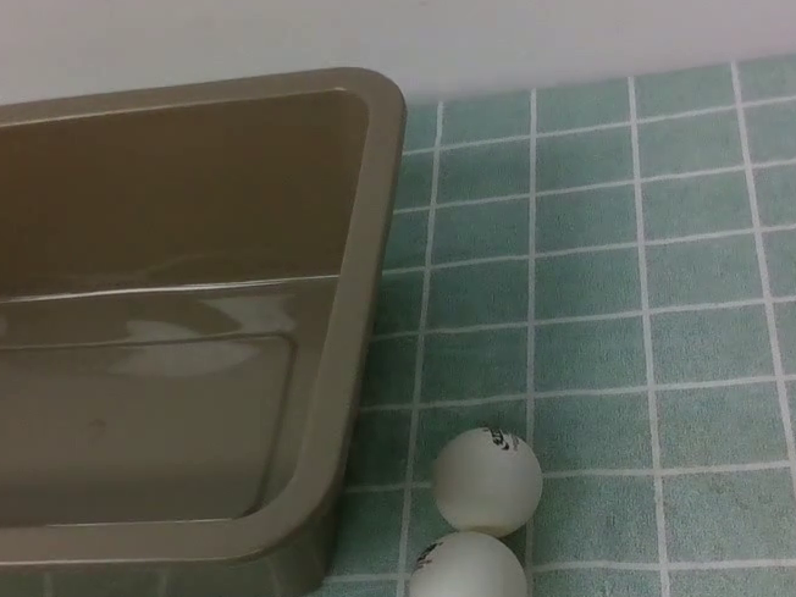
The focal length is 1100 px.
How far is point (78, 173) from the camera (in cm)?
49.3
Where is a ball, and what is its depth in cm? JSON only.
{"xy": [466, 586], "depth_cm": 36.8}
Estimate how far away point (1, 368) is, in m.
0.534
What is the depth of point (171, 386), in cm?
49.9
